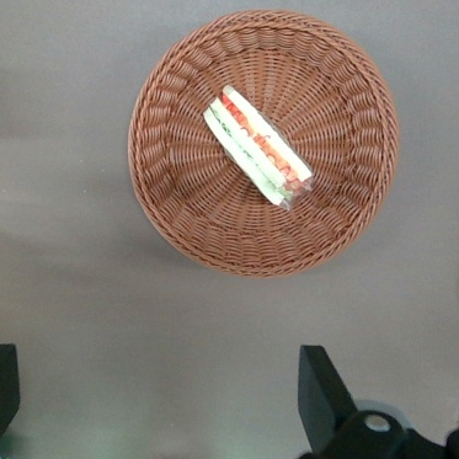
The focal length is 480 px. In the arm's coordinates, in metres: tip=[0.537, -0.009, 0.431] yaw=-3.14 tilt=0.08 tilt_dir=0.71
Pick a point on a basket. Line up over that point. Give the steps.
Basket: at (294, 64)
Where the gripper would land: (206, 167)
Offset right in the image: about 0.101 m
Offset up in the image: about 0.118 m
Image right, in the arm's axes = (cos(yaw), sin(yaw)) = (cos(-3.14), sin(-3.14)) = (-1.000, -0.002)
Image up, in the arm's axes = (-sin(yaw), cos(yaw)) = (0.002, -1.000)
Move = offset right * image right + offset up * image up = 0.101 * (-1.000, -0.002) + 0.118 * (0.002, -1.000) = (-0.101, -0.118) m
Target = tip + move = (0.537, -0.009) + (-0.101, -0.118) = (0.436, -0.127) m
Distance to move = sqrt((-0.101)^2 + (-0.118)^2) = 0.155 m
Lined up before moving (within 0.02 m)? 0.155 >= 0.02, so no
